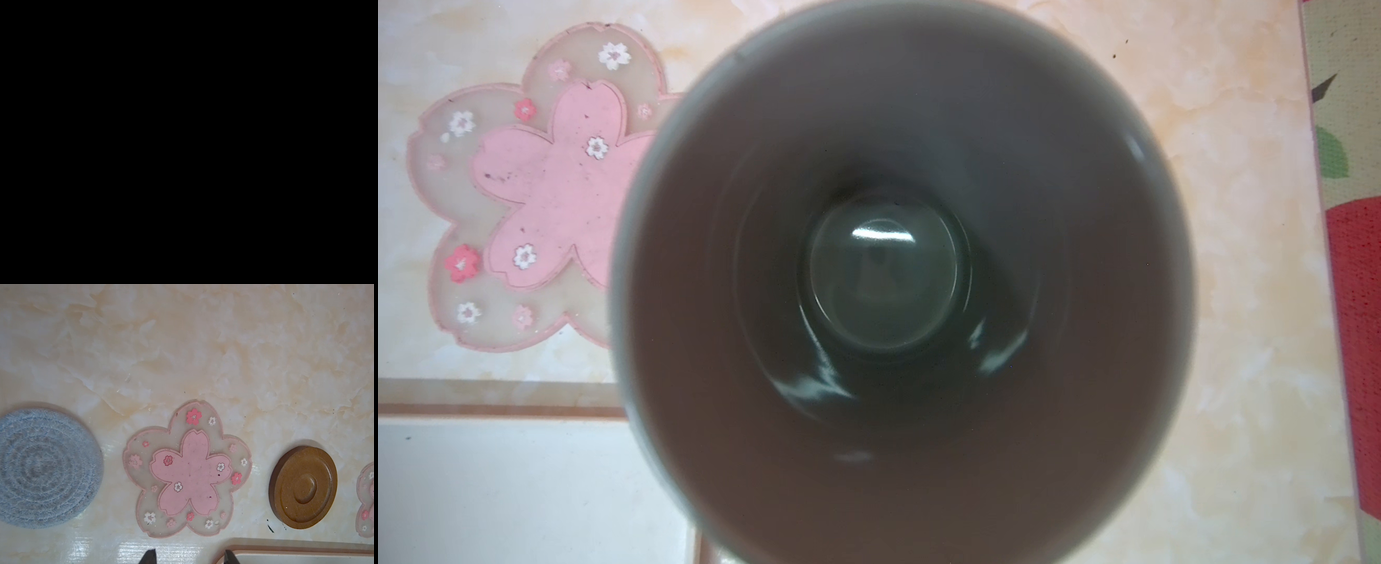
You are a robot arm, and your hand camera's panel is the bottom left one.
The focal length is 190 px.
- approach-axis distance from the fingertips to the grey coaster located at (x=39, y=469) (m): 0.09
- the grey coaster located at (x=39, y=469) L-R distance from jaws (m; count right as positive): -0.14
